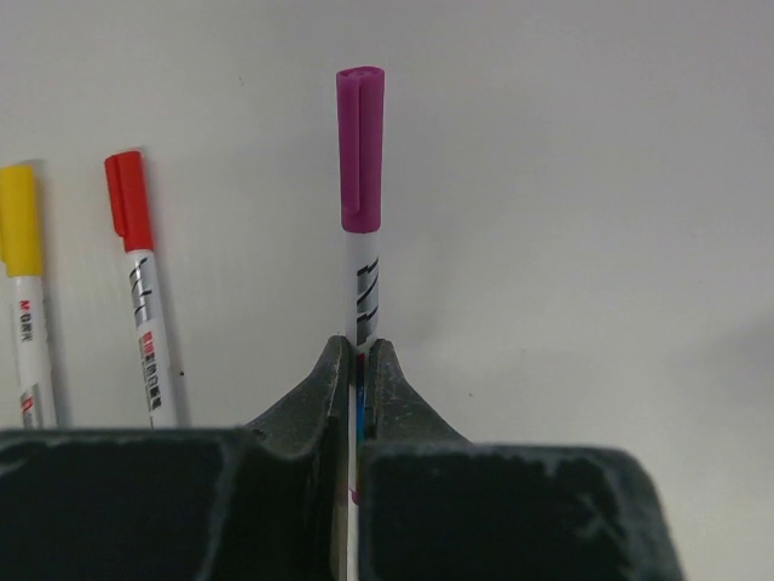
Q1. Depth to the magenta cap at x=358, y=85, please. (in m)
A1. 0.113

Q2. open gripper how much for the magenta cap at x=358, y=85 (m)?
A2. 0.011

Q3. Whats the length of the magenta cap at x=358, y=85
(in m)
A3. 0.041

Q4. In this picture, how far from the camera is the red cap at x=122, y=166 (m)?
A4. 0.190

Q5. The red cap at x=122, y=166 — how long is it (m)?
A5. 0.040

